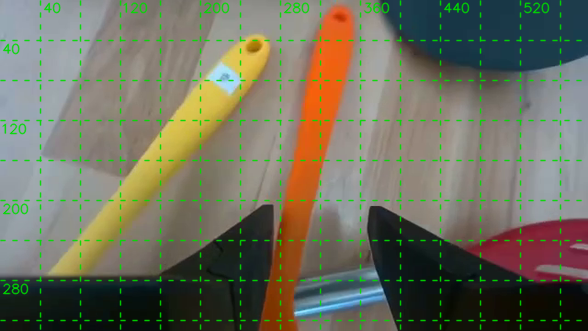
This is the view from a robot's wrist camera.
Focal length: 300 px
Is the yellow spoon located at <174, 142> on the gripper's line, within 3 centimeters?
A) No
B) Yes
A
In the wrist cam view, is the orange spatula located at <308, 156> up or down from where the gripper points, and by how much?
Up by 1.5 centimeters.
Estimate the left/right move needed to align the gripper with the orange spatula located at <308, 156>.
Left by 0.5 centimeters.
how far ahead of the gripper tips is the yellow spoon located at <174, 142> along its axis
1.1 centimeters.
